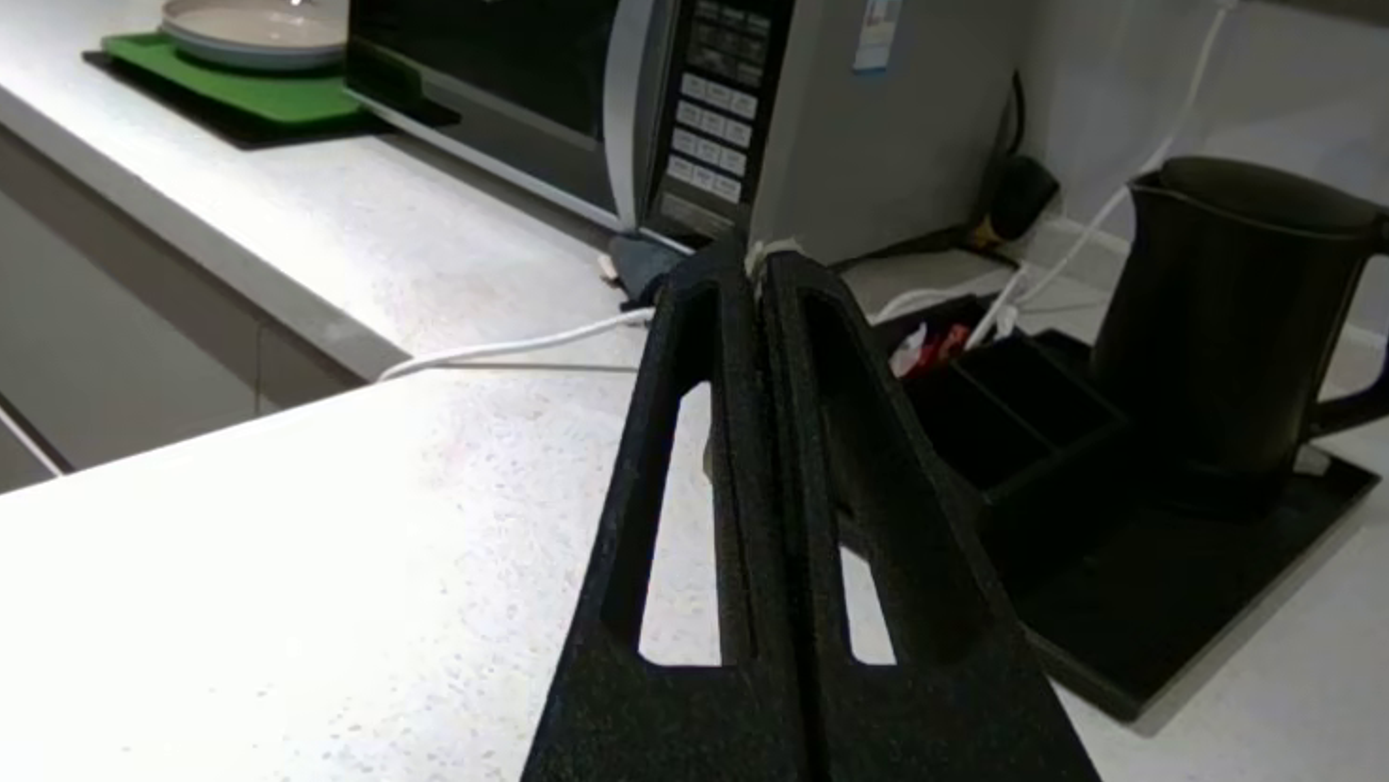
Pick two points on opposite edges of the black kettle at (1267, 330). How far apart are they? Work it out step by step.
True span ≈ 19.5 cm
Edges: (1228, 506), (1302, 179)
Span in the image = √((1302 − 1228)² + (506 − 179)²) = 335 px
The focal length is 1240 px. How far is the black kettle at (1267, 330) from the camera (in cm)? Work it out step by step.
Depth = focal length × true span / span in the image = 1240 × 19.5 / 335 = 72.2 cm
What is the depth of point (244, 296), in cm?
90.1
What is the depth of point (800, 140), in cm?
83.6
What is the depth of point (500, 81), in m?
0.98
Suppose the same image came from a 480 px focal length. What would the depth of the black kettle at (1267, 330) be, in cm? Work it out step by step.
Depth = focal length × true span / span in the image = 480 × 19.5 / 335 = 27.9 cm
